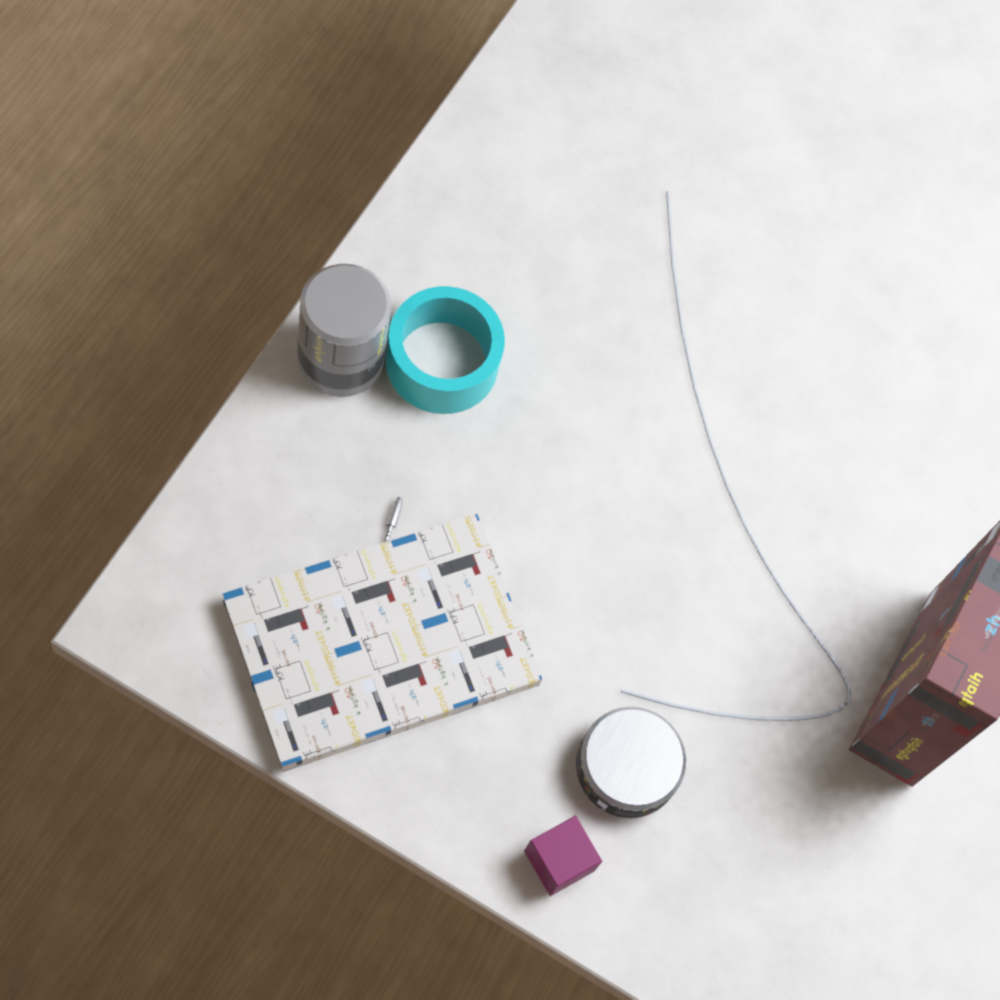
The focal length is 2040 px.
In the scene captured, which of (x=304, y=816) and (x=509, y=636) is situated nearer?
(x=509, y=636)

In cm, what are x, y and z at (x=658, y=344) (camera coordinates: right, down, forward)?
(14.0, -13.7, 179.6)

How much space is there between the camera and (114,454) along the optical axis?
97.42 inches

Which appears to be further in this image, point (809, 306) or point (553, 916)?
point (809, 306)

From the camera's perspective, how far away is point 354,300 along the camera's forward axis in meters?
1.654

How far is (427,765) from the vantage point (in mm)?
1632

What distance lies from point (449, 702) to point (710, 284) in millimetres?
463

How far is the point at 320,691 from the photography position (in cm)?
162.4

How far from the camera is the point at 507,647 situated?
1.656 meters

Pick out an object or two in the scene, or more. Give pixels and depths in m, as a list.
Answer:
- can (343,329): 1.644 m

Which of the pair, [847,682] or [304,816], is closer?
[847,682]

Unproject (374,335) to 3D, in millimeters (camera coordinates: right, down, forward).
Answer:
(-101, -133, 1649)

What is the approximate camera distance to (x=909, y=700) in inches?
60.42

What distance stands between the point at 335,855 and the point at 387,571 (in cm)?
75.0

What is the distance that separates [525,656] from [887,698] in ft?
0.955

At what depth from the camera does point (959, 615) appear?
4.954 feet

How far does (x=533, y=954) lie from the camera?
2311 mm

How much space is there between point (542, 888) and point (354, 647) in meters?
0.243
